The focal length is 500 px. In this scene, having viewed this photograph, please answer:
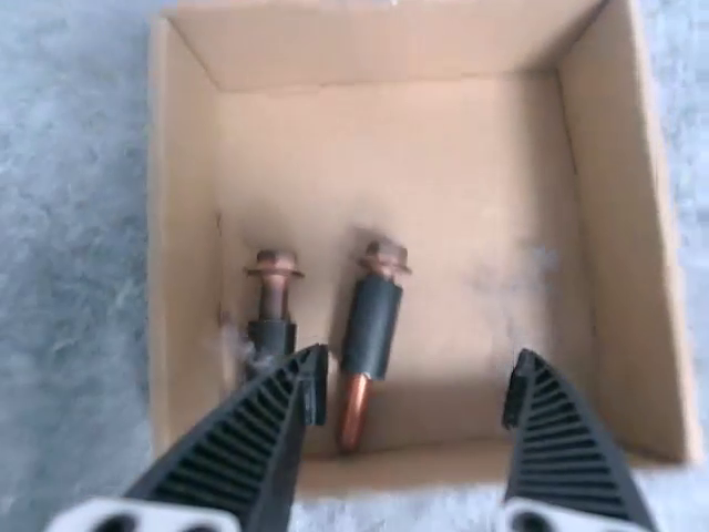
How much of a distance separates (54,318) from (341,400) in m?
0.116

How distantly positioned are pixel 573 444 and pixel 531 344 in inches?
3.92

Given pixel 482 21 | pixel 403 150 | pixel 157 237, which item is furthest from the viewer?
pixel 403 150

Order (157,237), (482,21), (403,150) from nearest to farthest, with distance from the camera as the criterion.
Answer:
(157,237)
(482,21)
(403,150)

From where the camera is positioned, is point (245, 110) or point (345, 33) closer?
point (345, 33)

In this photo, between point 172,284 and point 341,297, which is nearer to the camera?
point 172,284

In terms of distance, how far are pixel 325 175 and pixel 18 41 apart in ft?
0.484

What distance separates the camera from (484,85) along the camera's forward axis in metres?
0.206

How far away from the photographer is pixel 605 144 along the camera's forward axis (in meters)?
0.173

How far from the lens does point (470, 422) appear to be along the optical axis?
184mm

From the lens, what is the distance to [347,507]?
183mm

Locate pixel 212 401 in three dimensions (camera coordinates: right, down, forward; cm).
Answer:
(-5.4, 4.7, 17.5)

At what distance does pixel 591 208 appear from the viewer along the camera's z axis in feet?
0.612

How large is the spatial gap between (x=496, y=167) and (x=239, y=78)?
0.354 feet

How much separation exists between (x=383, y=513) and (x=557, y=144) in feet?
0.514

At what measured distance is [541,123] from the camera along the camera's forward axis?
7.97 inches

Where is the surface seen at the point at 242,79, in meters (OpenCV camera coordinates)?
(-0.050, -0.074, 0.199)

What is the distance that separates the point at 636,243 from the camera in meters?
0.157

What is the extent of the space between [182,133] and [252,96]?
5.1cm

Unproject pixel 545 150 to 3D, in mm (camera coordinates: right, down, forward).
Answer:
(71, -47, 200)

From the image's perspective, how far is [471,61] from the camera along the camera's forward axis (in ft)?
0.647

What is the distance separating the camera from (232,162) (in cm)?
20.2
